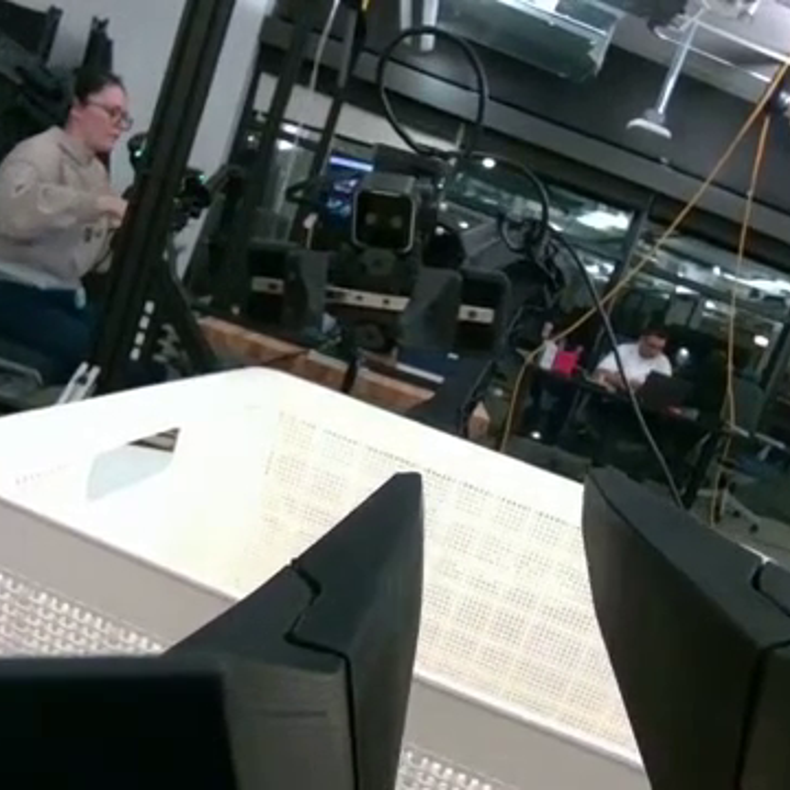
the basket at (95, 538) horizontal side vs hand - left
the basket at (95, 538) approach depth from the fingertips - 8.6 centimetres
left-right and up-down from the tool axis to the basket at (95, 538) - 11.5 centimetres left, 5.8 centimetres down
